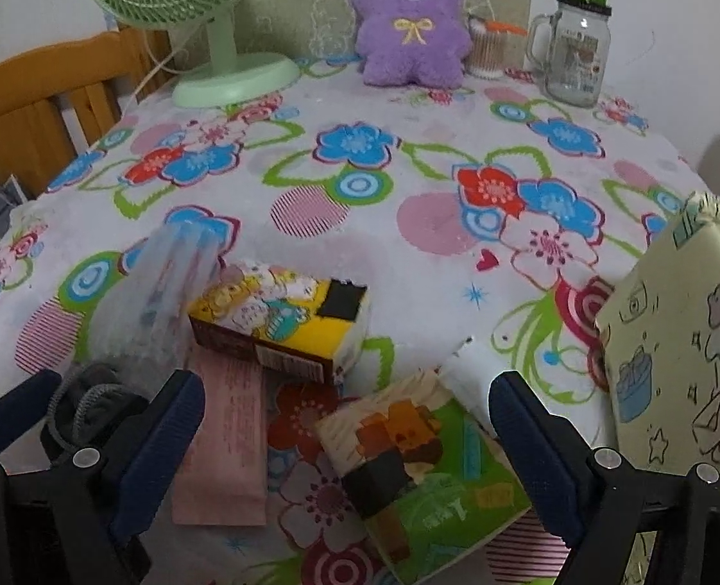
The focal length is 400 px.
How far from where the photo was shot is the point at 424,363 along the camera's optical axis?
0.184 m

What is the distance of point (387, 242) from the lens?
0.787 feet

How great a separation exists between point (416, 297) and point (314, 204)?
0.105 metres

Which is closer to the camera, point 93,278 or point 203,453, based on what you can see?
point 203,453

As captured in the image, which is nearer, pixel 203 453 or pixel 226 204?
pixel 203 453

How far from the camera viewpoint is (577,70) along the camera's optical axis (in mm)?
368

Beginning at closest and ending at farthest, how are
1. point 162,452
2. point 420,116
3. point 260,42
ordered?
point 162,452
point 420,116
point 260,42

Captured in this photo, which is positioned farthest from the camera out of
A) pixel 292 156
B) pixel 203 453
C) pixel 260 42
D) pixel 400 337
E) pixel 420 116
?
pixel 260 42

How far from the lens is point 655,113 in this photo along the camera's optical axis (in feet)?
1.652

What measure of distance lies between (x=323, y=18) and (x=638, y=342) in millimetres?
566

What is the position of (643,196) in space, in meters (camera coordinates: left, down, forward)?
(-0.252, -0.080, 0.277)

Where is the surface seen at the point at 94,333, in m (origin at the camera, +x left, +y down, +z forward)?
(0.157, 0.027, 0.196)

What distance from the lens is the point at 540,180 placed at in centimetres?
28.7

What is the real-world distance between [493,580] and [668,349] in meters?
0.109

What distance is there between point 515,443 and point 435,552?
5.0 centimetres

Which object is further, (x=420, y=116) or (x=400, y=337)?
(x=420, y=116)

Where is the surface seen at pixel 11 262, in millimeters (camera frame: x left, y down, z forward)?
(293, -20, 237)

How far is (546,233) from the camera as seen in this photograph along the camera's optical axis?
0.798 feet

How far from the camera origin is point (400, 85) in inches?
16.65

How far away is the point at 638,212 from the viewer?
261 mm

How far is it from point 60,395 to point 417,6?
1.566 ft

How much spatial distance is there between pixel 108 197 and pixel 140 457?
298 millimetres

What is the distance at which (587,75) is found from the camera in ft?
1.200
